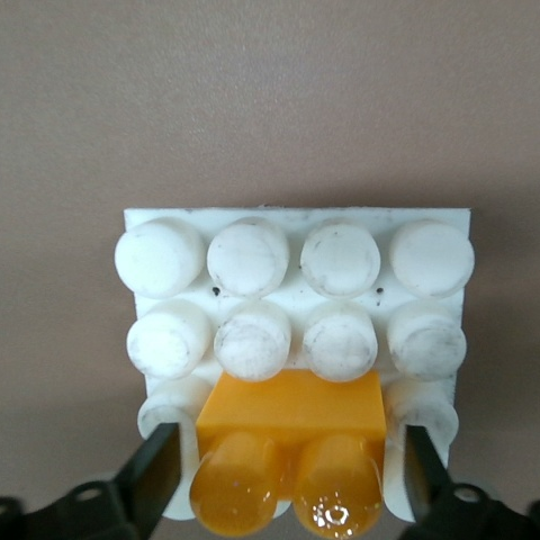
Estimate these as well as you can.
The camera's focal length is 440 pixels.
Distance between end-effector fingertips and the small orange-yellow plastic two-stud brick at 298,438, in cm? around 2.9cm
